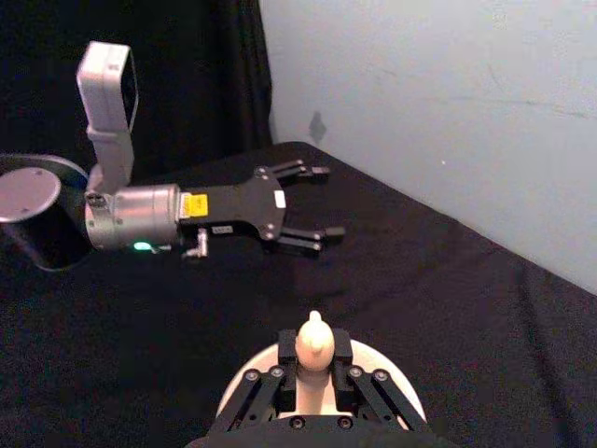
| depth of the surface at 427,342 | 0.355 meters |
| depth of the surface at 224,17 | 0.825 meters |
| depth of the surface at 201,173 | 0.750 meters |
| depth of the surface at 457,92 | 0.464 meters |
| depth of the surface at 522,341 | 0.346 meters |
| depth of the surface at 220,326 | 0.393 meters |
